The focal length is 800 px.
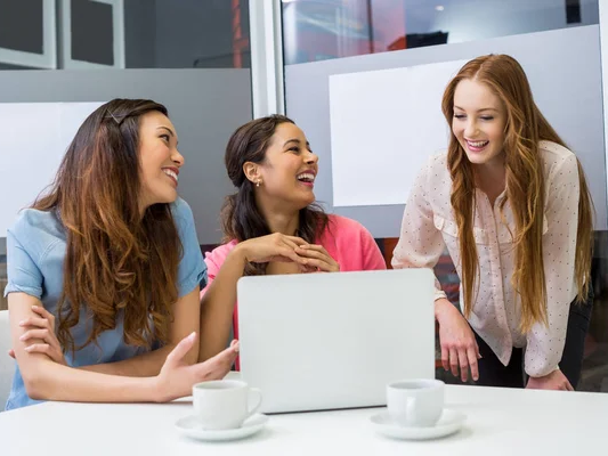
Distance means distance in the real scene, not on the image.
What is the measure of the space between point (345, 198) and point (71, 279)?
5.12 feet

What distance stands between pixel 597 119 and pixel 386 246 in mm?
903

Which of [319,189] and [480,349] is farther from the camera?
[319,189]

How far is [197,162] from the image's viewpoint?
329cm

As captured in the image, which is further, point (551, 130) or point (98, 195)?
point (551, 130)

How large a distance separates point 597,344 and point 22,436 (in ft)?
6.76

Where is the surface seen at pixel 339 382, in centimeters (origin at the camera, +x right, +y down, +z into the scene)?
(6, 26, 135)

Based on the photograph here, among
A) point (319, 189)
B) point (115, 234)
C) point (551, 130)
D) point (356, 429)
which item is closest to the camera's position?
point (356, 429)

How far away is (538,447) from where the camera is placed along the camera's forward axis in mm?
1105

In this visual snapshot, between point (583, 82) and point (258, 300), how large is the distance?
5.98ft

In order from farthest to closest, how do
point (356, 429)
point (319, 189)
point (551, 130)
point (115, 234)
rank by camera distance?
point (319, 189) → point (551, 130) → point (115, 234) → point (356, 429)

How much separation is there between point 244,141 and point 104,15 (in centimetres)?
106

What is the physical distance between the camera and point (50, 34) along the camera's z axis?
3261mm

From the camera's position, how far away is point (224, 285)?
2082 millimetres

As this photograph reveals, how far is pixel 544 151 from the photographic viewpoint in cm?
219

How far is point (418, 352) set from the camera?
53.2 inches

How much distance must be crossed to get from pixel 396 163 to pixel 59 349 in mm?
1743

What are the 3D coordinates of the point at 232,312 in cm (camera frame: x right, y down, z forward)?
(-19, 22, 210)

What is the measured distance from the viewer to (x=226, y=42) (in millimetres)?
3371

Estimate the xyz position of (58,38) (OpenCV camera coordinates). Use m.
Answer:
(-1.00, -0.78, 3.27)

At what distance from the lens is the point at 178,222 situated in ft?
6.78

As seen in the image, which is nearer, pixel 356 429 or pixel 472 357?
pixel 356 429

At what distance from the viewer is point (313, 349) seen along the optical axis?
4.34ft
